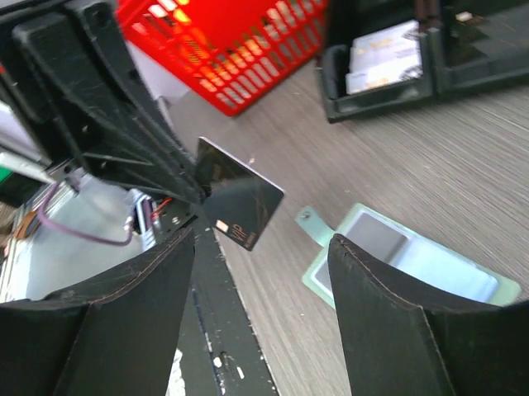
With sorted(objs, key=lambda o: o.x), would the black tray seen at (351, 20) appear after or before a detection at the image's centre column?
[A] after [B] before
Answer: [A] after
Suppose a half-photo thumbnail must exclude the part of the black tray seen at (351, 20). Which half, right or left, should it show?
[A] left [B] right
Answer: [A] left
